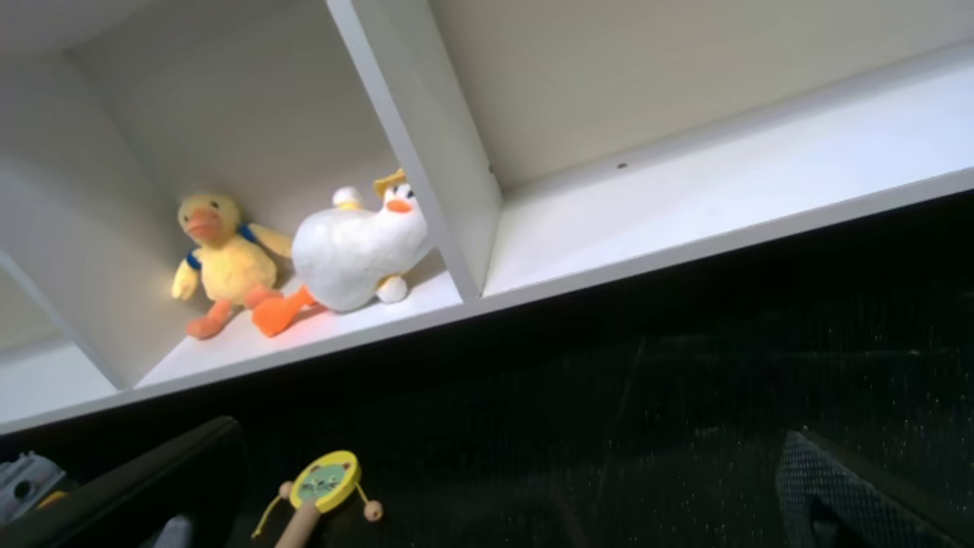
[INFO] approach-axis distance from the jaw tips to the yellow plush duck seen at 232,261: 12.7 inches
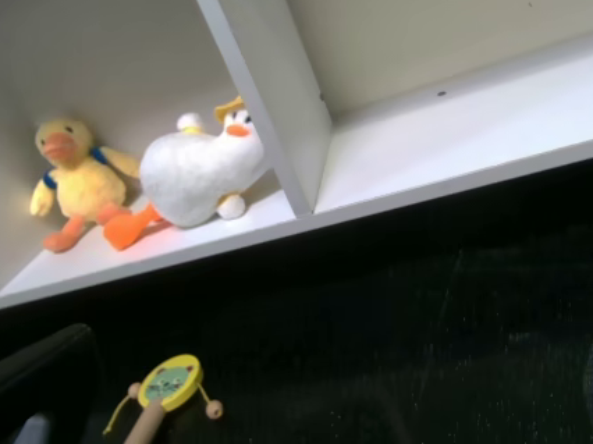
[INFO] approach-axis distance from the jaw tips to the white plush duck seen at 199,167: 9.3 inches
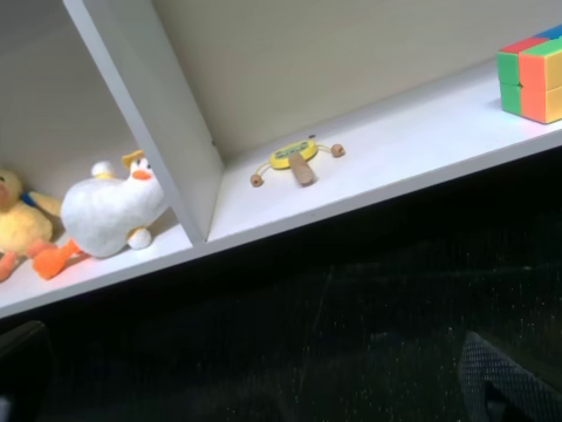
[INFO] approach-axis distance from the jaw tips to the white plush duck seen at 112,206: 9.1 inches
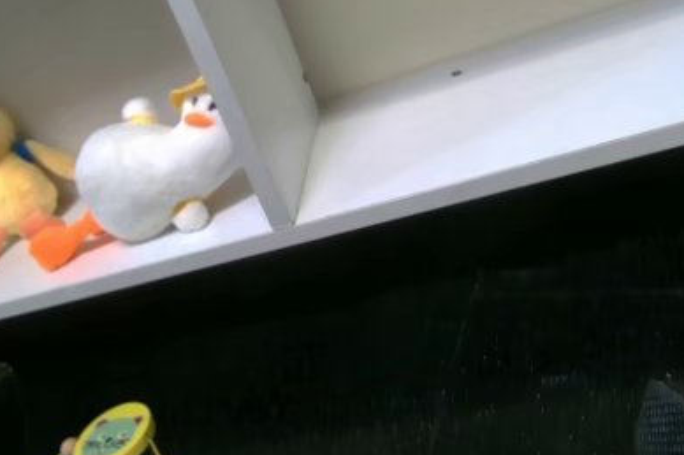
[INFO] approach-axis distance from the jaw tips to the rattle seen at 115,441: 6.2 inches
